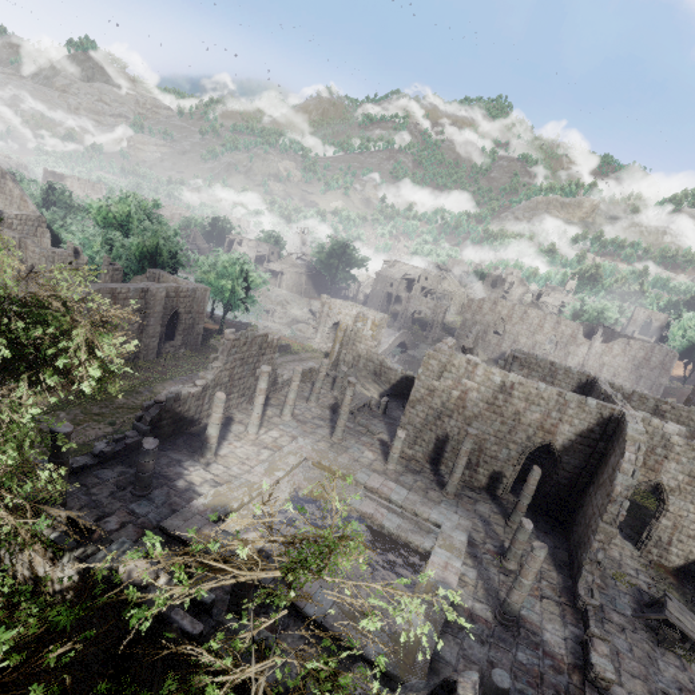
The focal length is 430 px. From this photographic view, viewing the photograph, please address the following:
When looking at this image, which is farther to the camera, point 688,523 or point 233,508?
point 688,523

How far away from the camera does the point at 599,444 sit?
21.4m

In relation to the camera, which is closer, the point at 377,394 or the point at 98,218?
the point at 377,394

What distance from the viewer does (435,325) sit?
7263 centimetres

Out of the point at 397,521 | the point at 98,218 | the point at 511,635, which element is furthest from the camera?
the point at 98,218

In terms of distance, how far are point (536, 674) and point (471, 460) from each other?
12173 millimetres

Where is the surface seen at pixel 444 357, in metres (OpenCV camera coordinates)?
(5.49, 0.62, 24.02)

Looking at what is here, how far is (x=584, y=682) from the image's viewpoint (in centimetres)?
1306

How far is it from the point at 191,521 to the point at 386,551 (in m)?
7.81

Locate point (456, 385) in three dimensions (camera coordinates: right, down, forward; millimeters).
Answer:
(6281, 2248, 24362)

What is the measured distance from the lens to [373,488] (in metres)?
20.6

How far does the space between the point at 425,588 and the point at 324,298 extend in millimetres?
36931

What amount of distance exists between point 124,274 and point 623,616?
2007 inches

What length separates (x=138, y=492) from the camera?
1638cm

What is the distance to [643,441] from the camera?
1805 cm

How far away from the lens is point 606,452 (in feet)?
68.3

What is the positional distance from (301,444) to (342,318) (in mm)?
16345

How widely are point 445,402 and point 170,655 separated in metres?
19.7

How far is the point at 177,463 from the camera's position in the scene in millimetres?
18997

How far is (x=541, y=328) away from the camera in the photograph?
6687 centimetres

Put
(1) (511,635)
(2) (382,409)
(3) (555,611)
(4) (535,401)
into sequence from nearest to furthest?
(1) (511,635) < (3) (555,611) < (4) (535,401) < (2) (382,409)

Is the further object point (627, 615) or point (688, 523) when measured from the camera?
point (688, 523)

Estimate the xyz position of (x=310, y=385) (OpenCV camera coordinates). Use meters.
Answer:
(-2.80, 3.01, 32.85)
